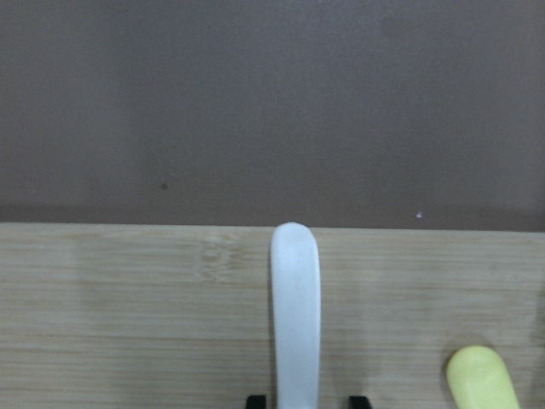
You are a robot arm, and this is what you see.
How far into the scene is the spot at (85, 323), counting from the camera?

Around 0.150 metres

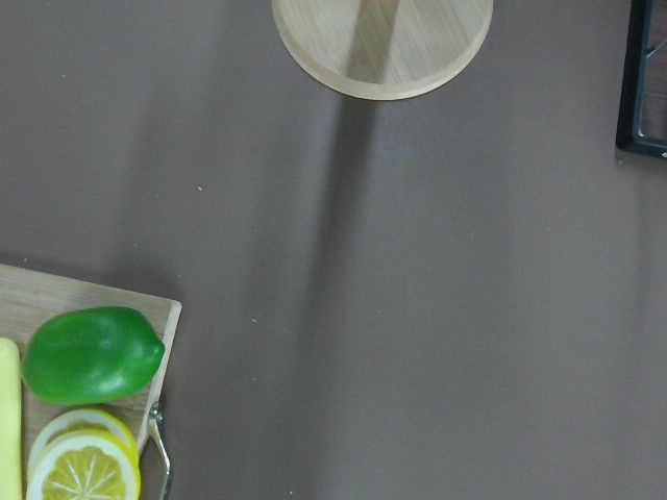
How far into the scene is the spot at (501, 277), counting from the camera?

Around 0.302 metres

